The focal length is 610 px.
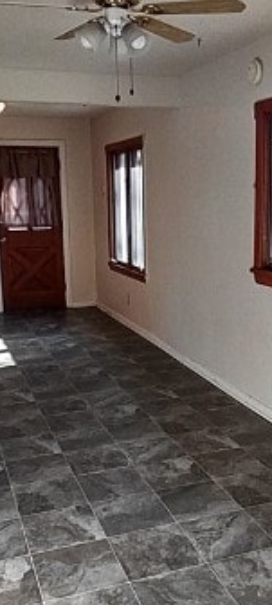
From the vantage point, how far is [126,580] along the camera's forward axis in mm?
2308

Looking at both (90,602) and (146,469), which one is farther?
(146,469)

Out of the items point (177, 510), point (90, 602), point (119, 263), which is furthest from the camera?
point (119, 263)

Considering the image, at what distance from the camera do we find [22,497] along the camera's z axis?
2990 mm

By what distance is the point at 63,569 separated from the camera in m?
2.40

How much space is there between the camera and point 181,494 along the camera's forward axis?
295 centimetres

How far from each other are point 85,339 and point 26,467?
2.88 metres

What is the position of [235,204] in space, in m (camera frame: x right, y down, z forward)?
(0.68, -0.67, 4.19)

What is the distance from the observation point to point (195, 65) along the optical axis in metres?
4.50

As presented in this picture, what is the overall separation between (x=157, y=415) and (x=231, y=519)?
139 cm

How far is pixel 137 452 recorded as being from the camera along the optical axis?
3.45 m

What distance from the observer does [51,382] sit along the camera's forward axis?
4753 mm

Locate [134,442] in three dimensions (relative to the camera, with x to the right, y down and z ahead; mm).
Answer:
(-8, 836, 3607)

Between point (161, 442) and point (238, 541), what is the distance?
1.11 meters

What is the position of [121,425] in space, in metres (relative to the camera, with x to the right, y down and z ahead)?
(-0.09, 0.79, 3.87)

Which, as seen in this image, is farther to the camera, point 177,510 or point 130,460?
point 130,460

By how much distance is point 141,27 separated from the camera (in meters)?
2.64

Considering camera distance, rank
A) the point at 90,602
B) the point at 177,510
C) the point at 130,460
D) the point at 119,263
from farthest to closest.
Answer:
1. the point at 119,263
2. the point at 130,460
3. the point at 177,510
4. the point at 90,602

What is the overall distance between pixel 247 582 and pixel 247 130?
2.77 m

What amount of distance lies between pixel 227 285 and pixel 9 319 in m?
3.46

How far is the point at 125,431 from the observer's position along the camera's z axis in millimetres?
3776

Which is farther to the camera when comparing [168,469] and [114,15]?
[168,469]

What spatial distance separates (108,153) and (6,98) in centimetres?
250
